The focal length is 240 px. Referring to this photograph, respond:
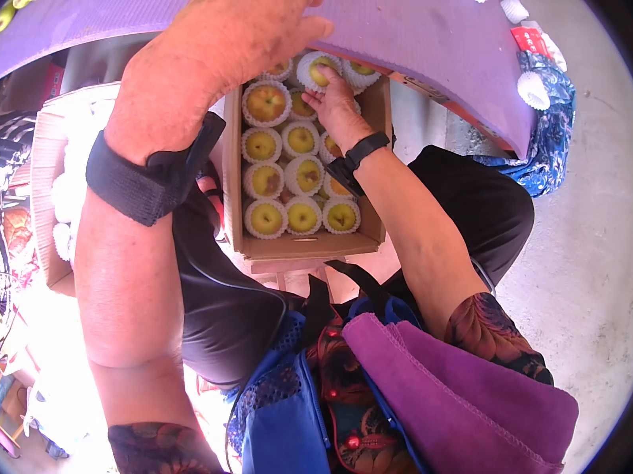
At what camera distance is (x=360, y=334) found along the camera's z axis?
193 mm

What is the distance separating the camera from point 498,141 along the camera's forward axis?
0.320 metres

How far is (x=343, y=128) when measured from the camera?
0.318m

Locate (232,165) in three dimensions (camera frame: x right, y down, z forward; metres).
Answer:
(-0.132, -0.113, 0.357)

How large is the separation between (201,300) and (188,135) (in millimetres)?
157

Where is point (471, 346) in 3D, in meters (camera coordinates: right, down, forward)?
(0.137, 0.094, 0.164)

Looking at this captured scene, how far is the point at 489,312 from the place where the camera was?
0.555 feet

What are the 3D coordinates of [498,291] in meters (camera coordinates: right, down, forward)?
(0.501, 0.148, 0.511)

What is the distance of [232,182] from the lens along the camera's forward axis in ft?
1.191

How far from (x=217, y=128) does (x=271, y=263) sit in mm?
529

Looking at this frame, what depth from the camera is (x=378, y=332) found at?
192 mm

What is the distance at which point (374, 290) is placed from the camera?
0.384m

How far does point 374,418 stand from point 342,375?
65mm

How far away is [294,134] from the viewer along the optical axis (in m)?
0.457

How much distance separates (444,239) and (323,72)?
308 millimetres

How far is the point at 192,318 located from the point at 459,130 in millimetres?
904

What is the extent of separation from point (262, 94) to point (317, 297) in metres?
0.335

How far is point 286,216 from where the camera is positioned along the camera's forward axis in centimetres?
48.4
